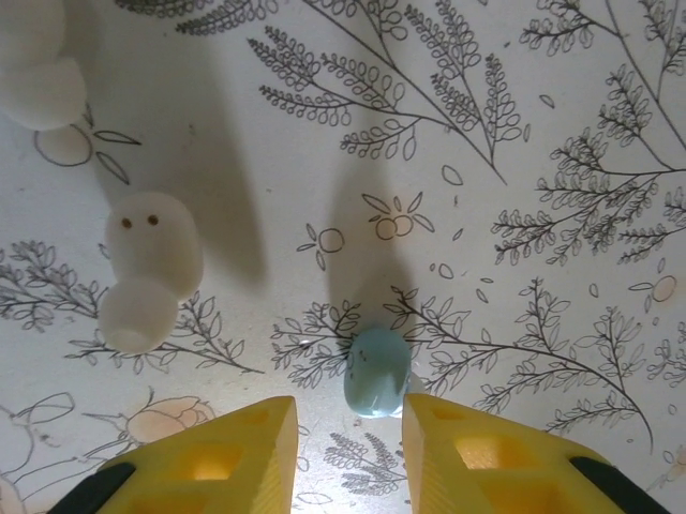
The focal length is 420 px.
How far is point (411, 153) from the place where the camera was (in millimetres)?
89

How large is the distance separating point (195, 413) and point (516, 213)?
3.58 inches

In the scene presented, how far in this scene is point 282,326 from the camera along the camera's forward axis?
9.6cm

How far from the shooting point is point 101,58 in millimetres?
68

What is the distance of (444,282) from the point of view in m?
0.104

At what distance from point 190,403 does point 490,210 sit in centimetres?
8.4

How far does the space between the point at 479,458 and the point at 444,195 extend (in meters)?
0.054

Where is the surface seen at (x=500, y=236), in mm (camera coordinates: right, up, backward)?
(38, 5, -103)

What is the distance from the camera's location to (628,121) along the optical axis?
101mm

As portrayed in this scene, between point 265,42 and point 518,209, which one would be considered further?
point 518,209

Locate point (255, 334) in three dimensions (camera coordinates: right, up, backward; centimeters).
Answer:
(-2.1, -1.8, -9.5)

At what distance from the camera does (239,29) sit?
0.237 ft

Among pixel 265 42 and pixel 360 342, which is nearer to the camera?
pixel 265 42

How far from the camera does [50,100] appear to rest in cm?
6.3

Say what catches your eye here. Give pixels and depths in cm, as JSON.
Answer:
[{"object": "teal earbud", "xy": [374, 372], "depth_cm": 9.7}]

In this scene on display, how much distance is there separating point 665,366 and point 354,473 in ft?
0.372

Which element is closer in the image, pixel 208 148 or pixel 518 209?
pixel 208 148

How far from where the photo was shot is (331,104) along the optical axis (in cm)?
8.1
